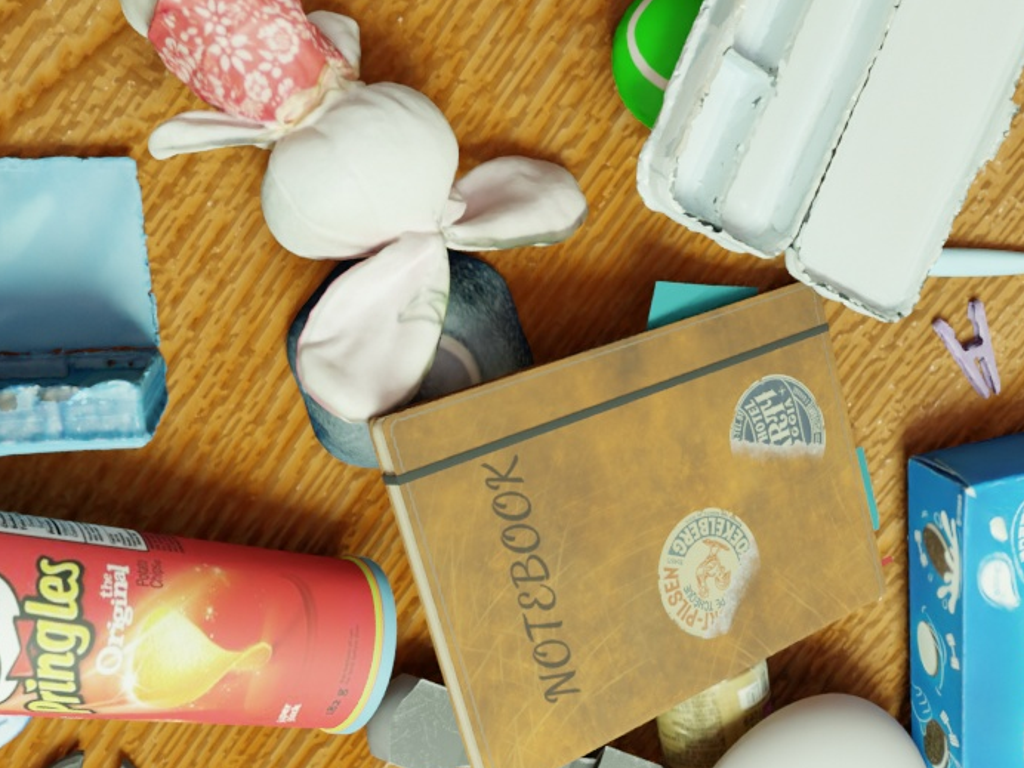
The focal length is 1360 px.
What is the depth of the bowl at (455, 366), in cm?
59.3
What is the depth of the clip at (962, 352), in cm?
67.8
